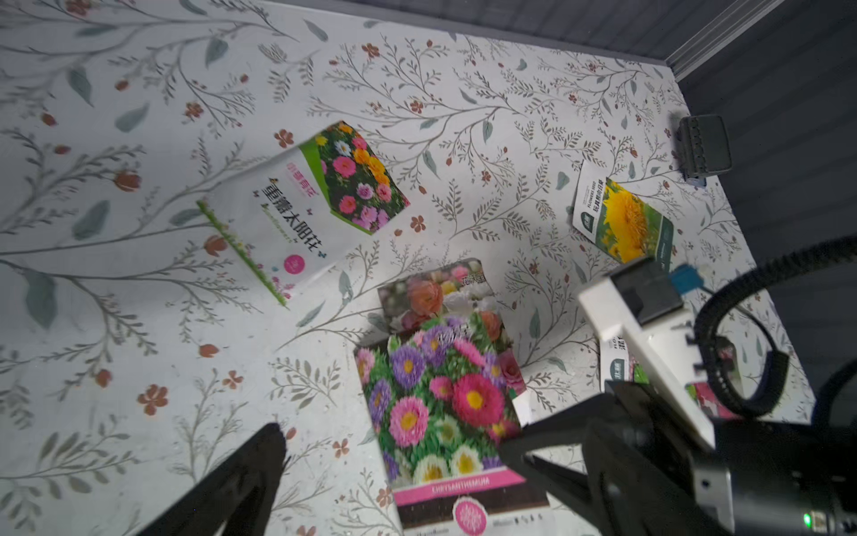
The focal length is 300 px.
how far left-right is the mixed-bloom seed packet at (299, 209) relative to the hand
Answer:
0.113 m left.
How far must I push the gripper forward so the fingertips line up with the sunflower packet at (623, 226)?
Answer:
0.331 m.
Determine if the end effector, advanced 0.4 m along its pointing direction, would still be short of the mixed-bloom seed packet at (299, 209).
Answer:
No.
From the jaws, how far left or right is the sunflower packet at (623, 226)?
Answer:
0.268 m right.
